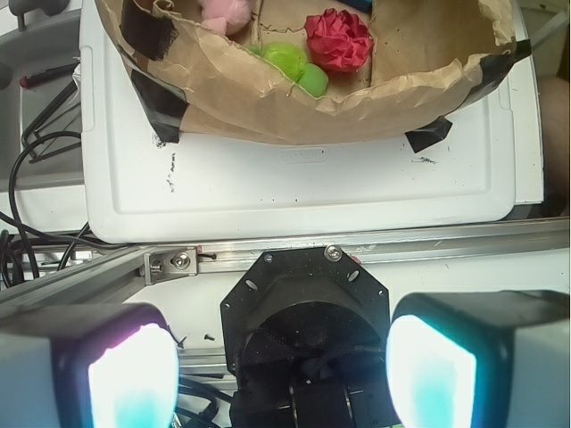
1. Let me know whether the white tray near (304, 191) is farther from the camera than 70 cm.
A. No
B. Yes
A
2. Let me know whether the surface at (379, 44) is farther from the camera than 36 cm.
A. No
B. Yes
A
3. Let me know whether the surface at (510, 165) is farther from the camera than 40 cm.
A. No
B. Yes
A
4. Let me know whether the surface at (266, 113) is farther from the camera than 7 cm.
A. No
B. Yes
B
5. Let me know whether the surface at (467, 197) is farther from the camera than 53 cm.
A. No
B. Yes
A
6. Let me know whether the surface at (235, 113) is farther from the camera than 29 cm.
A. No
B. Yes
A
